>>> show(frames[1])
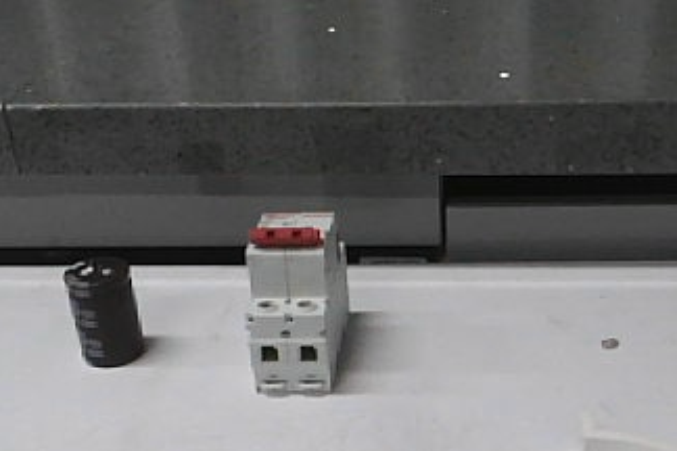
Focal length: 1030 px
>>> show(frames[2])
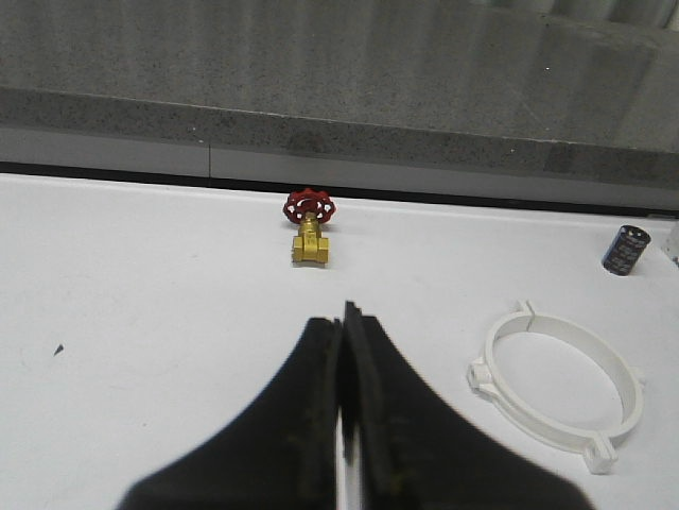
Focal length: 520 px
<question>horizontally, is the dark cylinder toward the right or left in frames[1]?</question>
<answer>Left</answer>
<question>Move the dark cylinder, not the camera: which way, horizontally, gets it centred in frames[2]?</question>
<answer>Left</answer>
